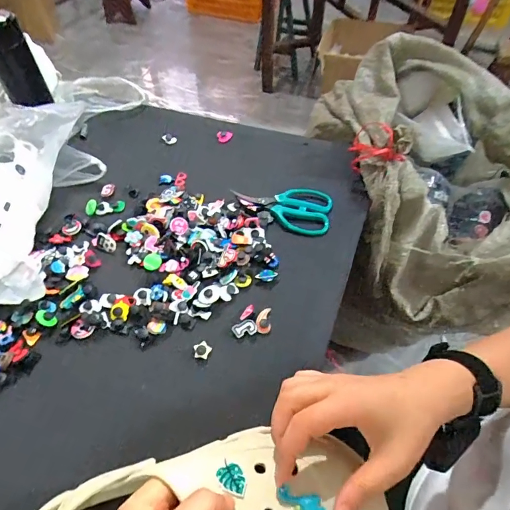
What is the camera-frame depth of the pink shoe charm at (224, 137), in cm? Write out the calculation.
Edges: (216, 136), (232, 136)
Physical size across the line of sight ≈ 2.9 cm
Size in the image = 232 − 216 = 16 px
Focal length ≈ 380 px
Depth = focal length × physical size / size in the image = 380 × 2.9 / 16 = 68.9 cm
